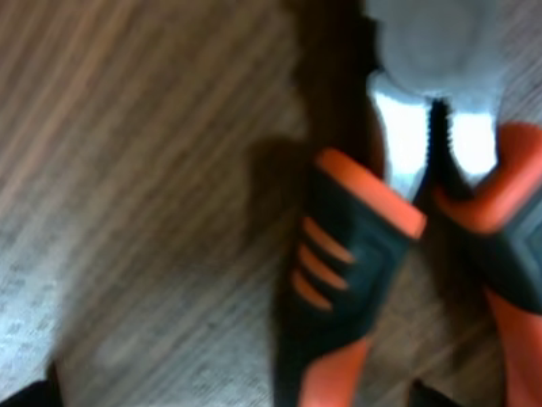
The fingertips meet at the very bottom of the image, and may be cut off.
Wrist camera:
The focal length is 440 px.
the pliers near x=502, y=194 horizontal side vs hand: Right.
